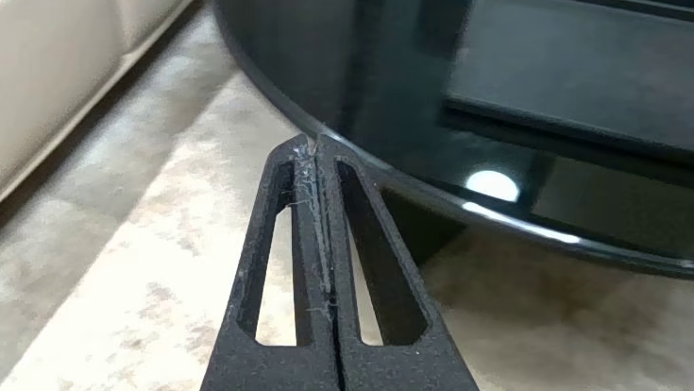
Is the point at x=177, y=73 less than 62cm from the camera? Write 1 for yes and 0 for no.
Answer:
0
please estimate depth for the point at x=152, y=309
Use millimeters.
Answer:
912
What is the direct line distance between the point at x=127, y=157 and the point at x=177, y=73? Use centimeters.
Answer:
26.9
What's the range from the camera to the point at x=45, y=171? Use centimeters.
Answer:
109.0
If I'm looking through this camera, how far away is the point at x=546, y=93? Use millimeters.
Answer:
614
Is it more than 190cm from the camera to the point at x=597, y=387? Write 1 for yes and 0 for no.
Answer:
0
